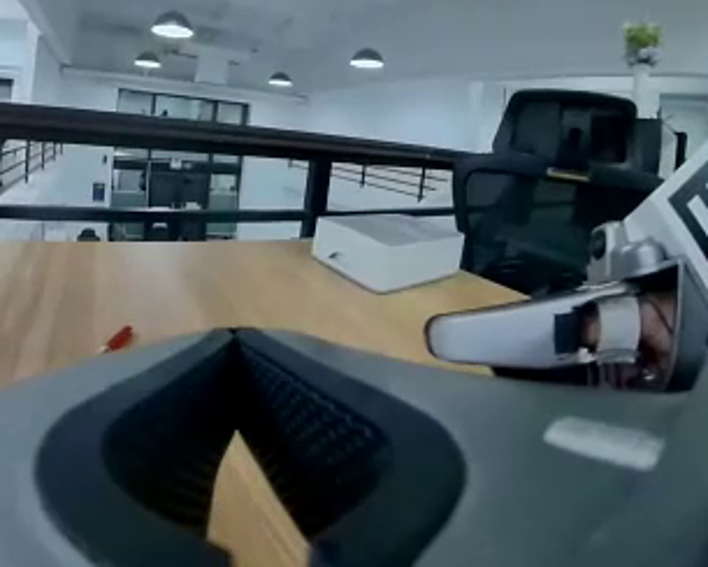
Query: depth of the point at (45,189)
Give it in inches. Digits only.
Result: 114.0
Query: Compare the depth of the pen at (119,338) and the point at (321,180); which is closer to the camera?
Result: pen at (119,338)
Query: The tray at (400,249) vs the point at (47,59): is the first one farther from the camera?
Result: No
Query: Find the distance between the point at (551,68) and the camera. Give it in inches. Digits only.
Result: 167.9
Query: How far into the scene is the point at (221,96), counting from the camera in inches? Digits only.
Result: 244.4
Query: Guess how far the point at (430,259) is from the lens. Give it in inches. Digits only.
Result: 28.1
